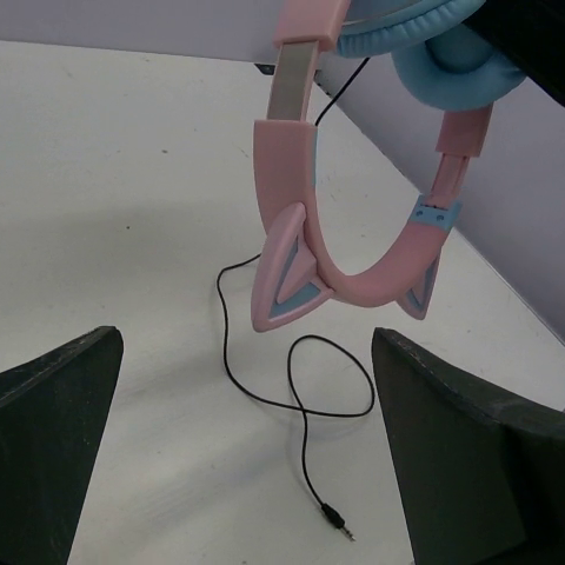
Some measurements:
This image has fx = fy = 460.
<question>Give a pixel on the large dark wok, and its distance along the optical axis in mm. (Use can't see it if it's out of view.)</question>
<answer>can't see it</answer>
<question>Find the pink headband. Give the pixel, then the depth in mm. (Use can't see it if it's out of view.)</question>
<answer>(287, 153), 178 millimeters</answer>
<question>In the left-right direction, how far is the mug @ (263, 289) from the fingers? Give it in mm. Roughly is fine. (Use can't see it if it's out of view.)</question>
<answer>can't see it</answer>
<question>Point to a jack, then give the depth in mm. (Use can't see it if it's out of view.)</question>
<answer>(337, 518), 346 millimeters</answer>
